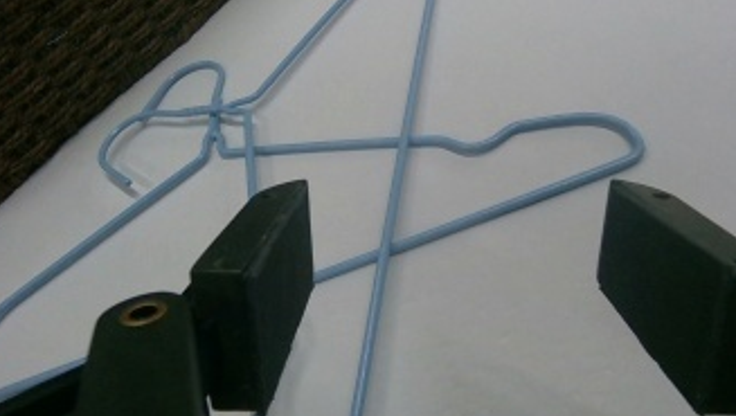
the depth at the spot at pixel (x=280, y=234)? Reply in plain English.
83 mm, roughly.

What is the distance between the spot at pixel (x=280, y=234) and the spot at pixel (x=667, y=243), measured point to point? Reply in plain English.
Approximately 64 mm.

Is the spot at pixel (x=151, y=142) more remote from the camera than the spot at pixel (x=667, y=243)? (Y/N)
Y

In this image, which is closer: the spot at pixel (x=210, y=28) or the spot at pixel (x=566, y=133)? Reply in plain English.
The spot at pixel (x=566, y=133) is closest.

